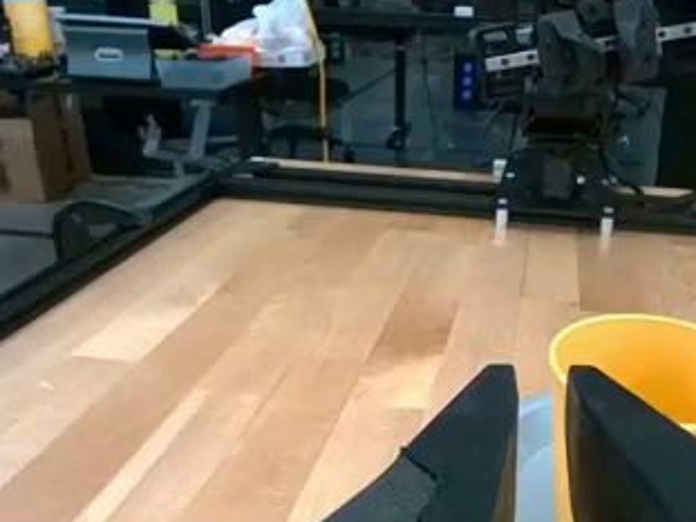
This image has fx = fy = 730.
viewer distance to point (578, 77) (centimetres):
51
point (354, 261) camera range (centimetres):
65
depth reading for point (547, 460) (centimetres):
37
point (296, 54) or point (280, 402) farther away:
point (296, 54)
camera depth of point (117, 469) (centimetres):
39
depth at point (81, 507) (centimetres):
36
